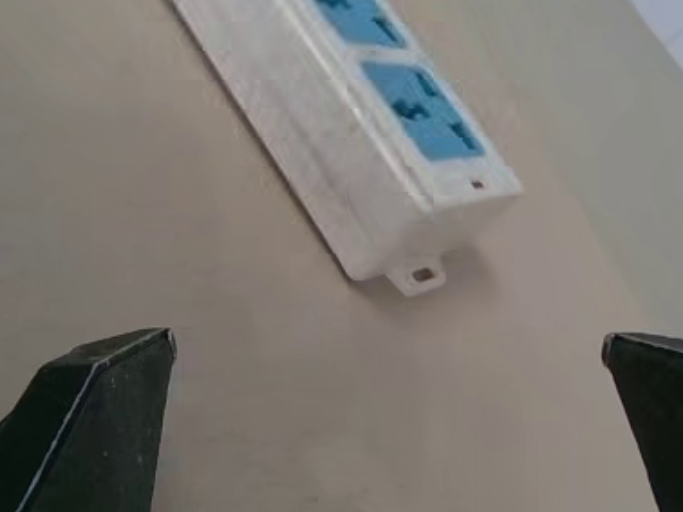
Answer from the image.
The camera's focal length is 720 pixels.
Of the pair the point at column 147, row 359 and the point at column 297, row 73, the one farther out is the point at column 297, row 73.
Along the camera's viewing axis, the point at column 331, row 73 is 7.2 in out.
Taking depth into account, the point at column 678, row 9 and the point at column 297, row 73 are 20.1 in apart.
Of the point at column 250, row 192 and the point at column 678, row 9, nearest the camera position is the point at column 250, row 192.
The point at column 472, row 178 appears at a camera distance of 7.6 in.
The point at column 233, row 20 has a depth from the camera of 7.7 in.
